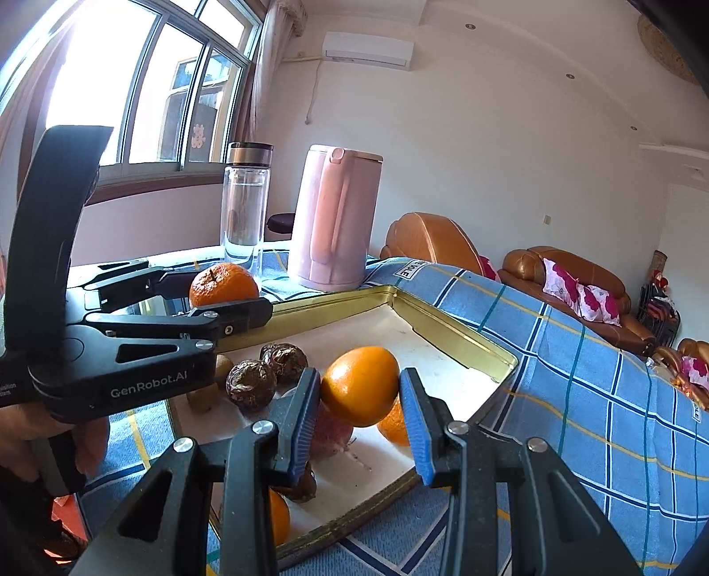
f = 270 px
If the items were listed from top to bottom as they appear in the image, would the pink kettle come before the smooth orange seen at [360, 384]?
yes

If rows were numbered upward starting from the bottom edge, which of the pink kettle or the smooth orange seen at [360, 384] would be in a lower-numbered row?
the smooth orange

